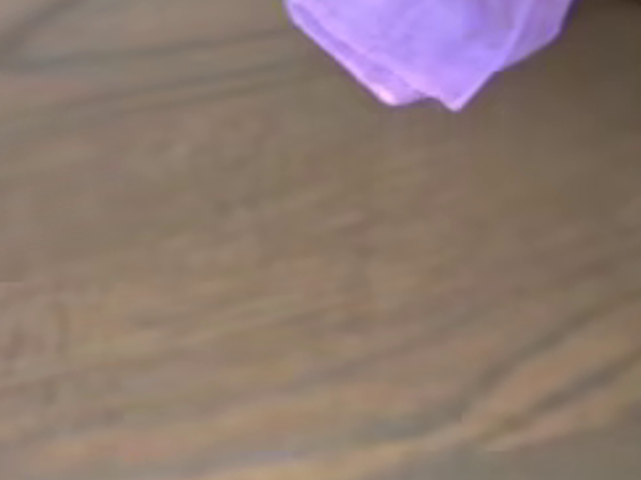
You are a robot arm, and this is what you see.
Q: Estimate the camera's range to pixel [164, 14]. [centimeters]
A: about 44.4 centimeters
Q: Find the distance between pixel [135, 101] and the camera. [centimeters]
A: about 43.3 centimeters
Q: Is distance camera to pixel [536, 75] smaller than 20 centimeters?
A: nope
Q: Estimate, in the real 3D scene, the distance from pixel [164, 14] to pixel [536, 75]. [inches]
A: about 7.4 inches
